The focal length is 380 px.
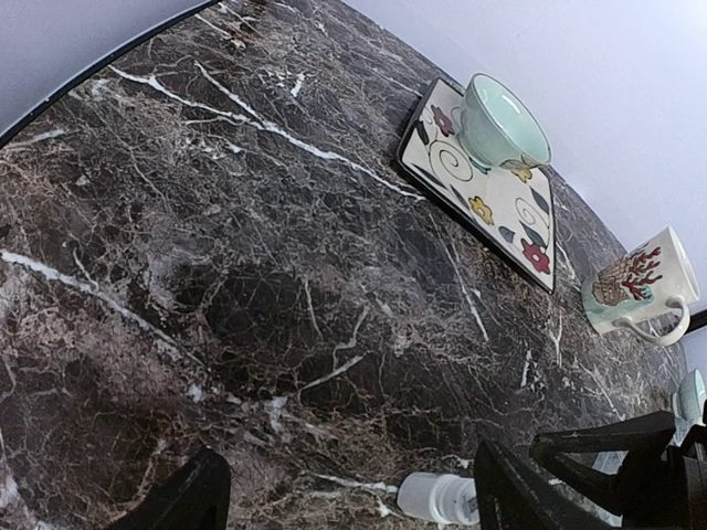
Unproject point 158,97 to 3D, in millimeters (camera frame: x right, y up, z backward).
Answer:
(-134, 121, -232)

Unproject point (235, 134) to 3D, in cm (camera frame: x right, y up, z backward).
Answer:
(-7.7, 9.4, -25.1)

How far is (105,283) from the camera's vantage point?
0.553 feet

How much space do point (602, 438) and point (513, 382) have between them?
0.137 meters

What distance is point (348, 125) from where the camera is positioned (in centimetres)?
31.6

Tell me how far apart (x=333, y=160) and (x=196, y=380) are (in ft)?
0.626

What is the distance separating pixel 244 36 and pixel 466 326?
1.074 feet

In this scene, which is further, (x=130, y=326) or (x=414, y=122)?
(x=414, y=122)

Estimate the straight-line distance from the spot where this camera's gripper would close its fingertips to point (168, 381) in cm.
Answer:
11.5

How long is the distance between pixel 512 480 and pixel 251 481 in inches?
5.44

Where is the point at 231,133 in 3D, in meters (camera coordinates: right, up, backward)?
(-0.080, 0.095, -0.250)

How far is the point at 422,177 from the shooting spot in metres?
0.304

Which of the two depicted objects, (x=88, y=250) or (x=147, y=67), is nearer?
(x=88, y=250)

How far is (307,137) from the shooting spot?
0.285 metres

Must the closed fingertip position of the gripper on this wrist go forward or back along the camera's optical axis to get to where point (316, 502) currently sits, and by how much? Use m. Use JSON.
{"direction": "forward", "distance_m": 0.080}

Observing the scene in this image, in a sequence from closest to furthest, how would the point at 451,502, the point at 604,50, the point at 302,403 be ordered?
the point at 451,502
the point at 302,403
the point at 604,50

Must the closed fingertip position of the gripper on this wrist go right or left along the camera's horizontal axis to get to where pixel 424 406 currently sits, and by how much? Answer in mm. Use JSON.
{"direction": "right", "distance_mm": 50}

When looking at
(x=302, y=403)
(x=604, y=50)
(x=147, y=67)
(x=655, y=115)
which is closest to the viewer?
(x=302, y=403)

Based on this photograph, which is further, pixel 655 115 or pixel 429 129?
pixel 655 115

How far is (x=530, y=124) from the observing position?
37.9cm

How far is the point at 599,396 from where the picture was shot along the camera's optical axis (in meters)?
0.345

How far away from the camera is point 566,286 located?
394mm

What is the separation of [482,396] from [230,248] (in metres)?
0.205

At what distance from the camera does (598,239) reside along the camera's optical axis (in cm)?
52.7

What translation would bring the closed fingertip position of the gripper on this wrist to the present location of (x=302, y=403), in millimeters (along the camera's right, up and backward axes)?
(-25, -20, -102)

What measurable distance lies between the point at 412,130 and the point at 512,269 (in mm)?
164

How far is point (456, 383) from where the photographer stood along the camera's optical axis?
9.95 inches
